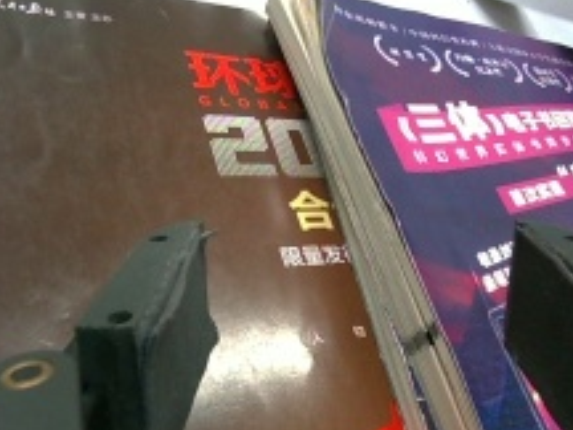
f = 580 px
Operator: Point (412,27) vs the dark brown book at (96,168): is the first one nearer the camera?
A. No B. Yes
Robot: A
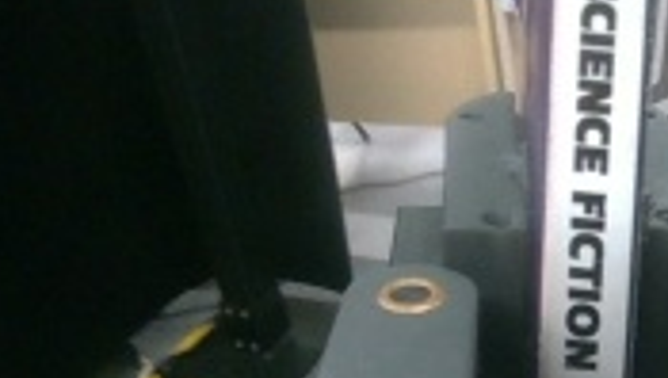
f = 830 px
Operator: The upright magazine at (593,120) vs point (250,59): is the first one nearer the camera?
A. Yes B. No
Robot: A
